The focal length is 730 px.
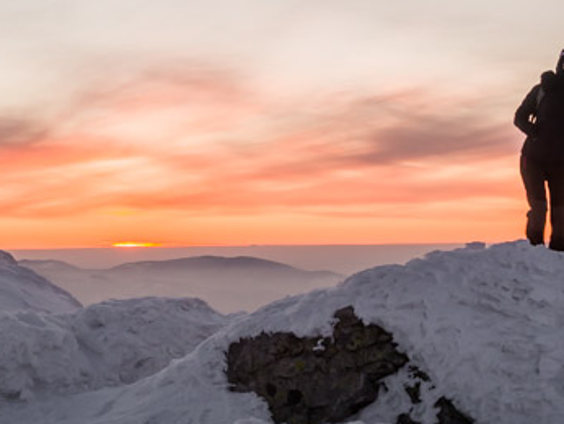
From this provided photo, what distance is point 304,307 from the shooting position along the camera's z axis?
9.83 meters

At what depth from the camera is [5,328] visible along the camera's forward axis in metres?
11.3

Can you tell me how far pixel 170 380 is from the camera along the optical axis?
1007cm

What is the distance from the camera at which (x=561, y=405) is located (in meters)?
7.94

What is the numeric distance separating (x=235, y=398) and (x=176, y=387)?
0.95 m

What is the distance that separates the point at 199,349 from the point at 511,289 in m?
4.25

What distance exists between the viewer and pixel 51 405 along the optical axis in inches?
421

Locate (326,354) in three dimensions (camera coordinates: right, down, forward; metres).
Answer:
(0.55, 1.82, 9.24)

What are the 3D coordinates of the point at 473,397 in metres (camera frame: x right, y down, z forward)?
(2.13, 2.09, 8.31)

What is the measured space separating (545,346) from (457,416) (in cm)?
127

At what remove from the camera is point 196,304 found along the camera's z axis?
14311mm

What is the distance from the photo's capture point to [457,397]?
8394 millimetres

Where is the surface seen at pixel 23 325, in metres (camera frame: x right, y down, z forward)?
(-4.22, 1.86, 11.59)

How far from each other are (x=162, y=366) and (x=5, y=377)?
107 inches

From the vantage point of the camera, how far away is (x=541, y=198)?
1019cm

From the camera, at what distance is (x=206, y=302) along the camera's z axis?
576 inches
